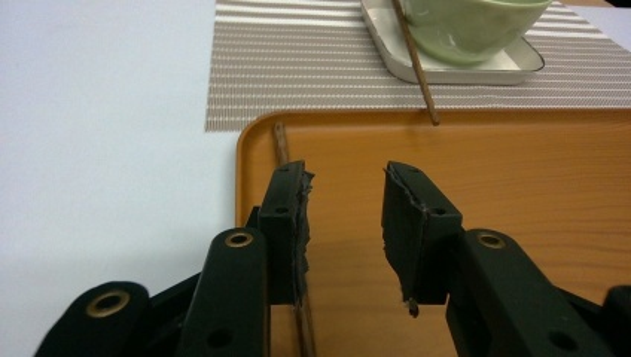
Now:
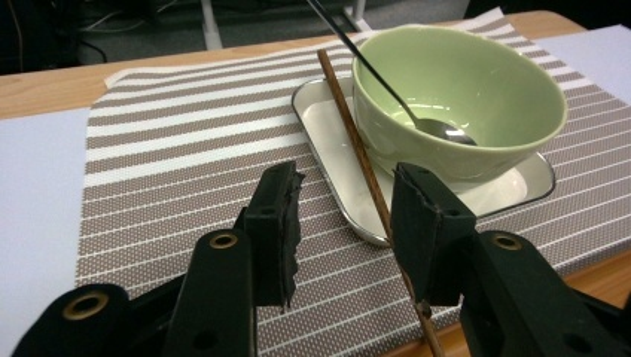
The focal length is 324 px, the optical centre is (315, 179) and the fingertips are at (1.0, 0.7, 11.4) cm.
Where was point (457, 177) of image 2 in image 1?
[481, 42]
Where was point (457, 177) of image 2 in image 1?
[481, 42]
